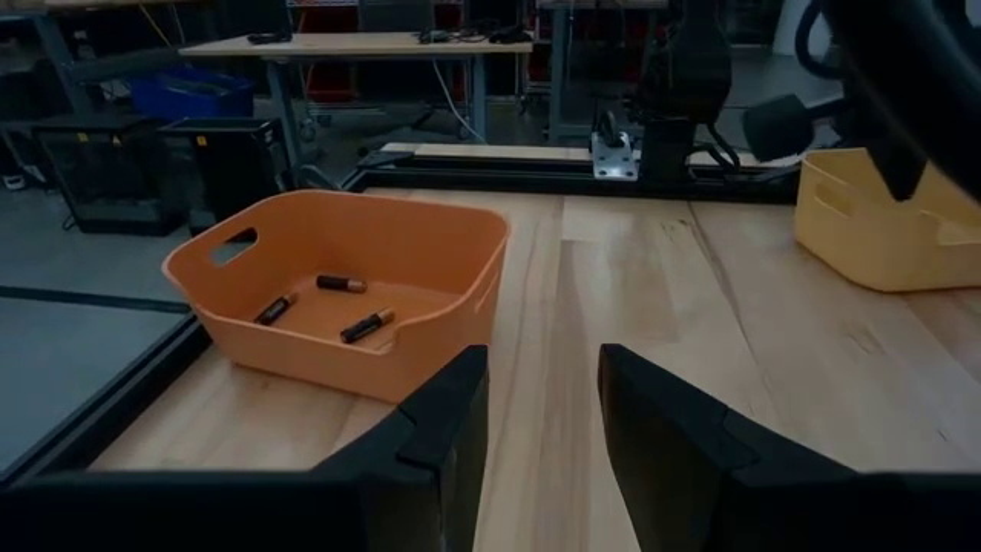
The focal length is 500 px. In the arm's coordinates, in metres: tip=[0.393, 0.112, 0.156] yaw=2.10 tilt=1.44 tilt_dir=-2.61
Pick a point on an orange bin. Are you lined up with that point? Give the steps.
Orange bin: pixel (420, 247)
Spot straight below the gripper: below the picture
Offset right in the picture: about -0.070 m
Offset up in the picture: about 0.266 m
Picture right, in the arm's axes = (cos(yaw), sin(yaw)) = (cos(2.10), sin(2.10)) = (-0.505, 0.863)
Picture up, in the arm's axes = (-sin(yaw), cos(yaw)) = (-0.863, -0.505)
Move = offset right * picture right + offset up * picture up = -0.070 * (-0.505, 0.863) + 0.266 * (-0.863, -0.505) = (-0.194, -0.195) m
New position = tip + move = (0.393, 0.112) + (-0.194, -0.195) = (0.199, -0.083) m
Distance to move = sqrt((-0.194)^2 + (-0.195)^2) = 0.275 m
Lined up (within 0.02 m)? 0.275 >= 0.02, so no
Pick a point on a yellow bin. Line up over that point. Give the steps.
Yellow bin: pixel (900, 246)
Spot straight below the gripper: below the picture
Offset right in the picture: about 0.304 m
Offset up in the picture: about 0.267 m
Picture right, in the arm's axes = (cos(yaw), sin(yaw)) = (cos(2.10), sin(2.10)) = (-0.505, 0.863)
Picture up, in the arm's axes = (-sin(yaw), cos(yaw)) = (-0.863, -0.505)
Move = offset right * picture right + offset up * picture up = 0.304 * (-0.505, 0.863) + 0.267 * (-0.863, -0.505) = (-0.384, 0.128) m
New position = tip + move = (0.393, 0.112) + (-0.384, 0.128) = (0.009, 0.240) m
Distance to move = sqrt((-0.384)^2 + 0.128^2) = 0.405 m
Lined up before the move (within 0.02 m)? 0.405 >= 0.02, so no
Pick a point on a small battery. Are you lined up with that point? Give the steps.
Small battery: pixel (383, 316)
Spot straight below the gripper: below the picture
Offset right in the picture: about -0.097 m
Offset up in the picture: about 0.230 m
Picture right, in the arm's axes = (cos(yaw), sin(yaw)) = (cos(2.10), sin(2.10)) = (-0.505, 0.863)
Picture up, in the arm's axes = (-sin(yaw), cos(yaw)) = (-0.863, -0.505)
Move = offset right * picture right + offset up * picture up = -0.097 * (-0.505, 0.863) + 0.230 * (-0.863, -0.505) = (-0.150, -0.200) m
New position = tip + move = (0.393, 0.112) + (-0.150, -0.200) = (0.243, -0.088) m
Distance to move = sqrt((-0.150)^2 + (-0.200)^2) = 0.250 m
Lined up (within 0.02 m)? 0.250 >= 0.02, so no
